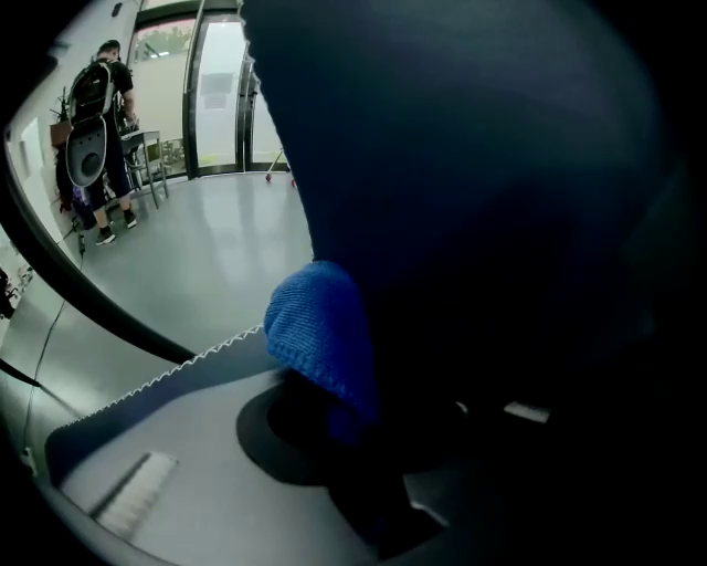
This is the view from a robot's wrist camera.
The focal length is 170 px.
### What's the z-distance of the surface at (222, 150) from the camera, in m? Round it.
1.70 meters

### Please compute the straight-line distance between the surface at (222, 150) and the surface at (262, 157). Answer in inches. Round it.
25 inches

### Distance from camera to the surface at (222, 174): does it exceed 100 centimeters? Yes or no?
yes

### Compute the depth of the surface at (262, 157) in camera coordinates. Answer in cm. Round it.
209 centimeters

